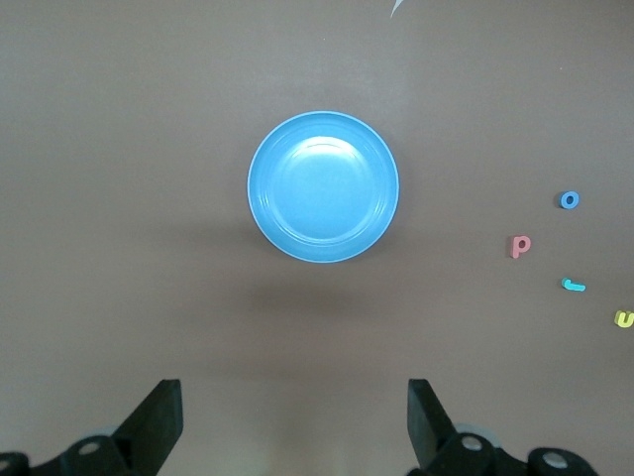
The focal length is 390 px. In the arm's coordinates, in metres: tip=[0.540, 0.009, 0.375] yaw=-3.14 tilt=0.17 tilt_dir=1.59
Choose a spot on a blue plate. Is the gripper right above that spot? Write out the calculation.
Blue plate: at (322, 185)
Going straight down, the gripper lands at: (311, 218)
Gap right in the image ≈ 0.016 m
Gap up in the image ≈ 0.044 m
Image right, in the arm's axes = (cos(yaw), sin(yaw)) = (cos(-3.14), sin(-3.14)) = (-1.000, -0.002)
Image up, in the arm's axes = (-sin(yaw), cos(yaw)) = (0.002, -1.000)
Move = gap right × image right + gap up × image up = 0.016 × (-1.000, -0.002) + 0.044 × (0.002, -1.000) = (-0.016, -0.044) m
Target = tip + move = (0.540, 0.009) + (-0.016, -0.044) = (0.524, -0.035) m
Distance to move = √((-0.016)² + (-0.044)²) = 0.047 m
Lined up (within 0.02 m)? 0.047 ≥ 0.02, so no
